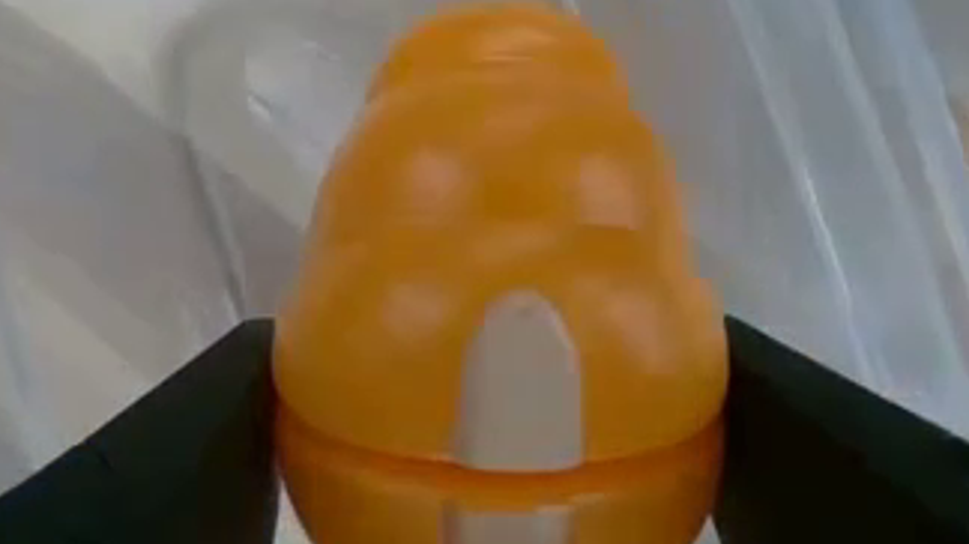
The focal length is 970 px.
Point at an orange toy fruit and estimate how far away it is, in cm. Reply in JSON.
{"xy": [497, 327], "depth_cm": 7.8}
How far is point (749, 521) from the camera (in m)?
0.089
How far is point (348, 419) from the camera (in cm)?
8.2
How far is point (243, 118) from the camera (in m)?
0.187
